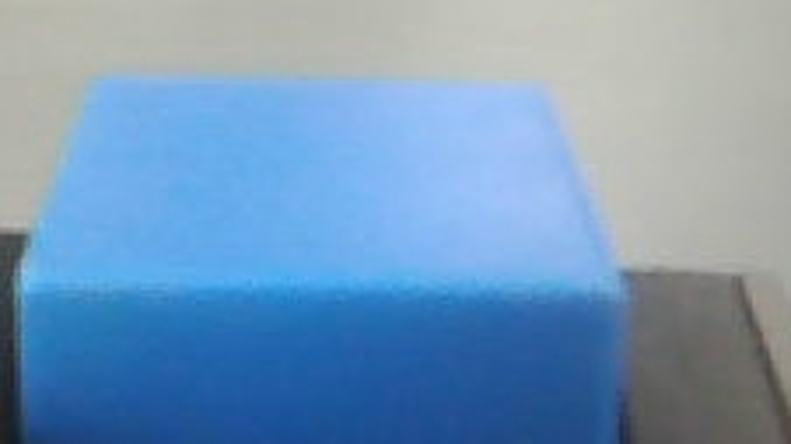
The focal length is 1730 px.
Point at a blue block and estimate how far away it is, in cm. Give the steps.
Position in the image: (327, 305)
Opposite edges: (26, 435), (617, 435)
Apparent size = 617 - 26 = 591 px
Actual size ~ 3.1 cm
Depth = focal length * actual size / apparent size = 1730 * 3.1 / 591 = 9.1 cm
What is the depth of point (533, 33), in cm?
287.0
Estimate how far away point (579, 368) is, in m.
0.090
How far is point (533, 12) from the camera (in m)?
2.958
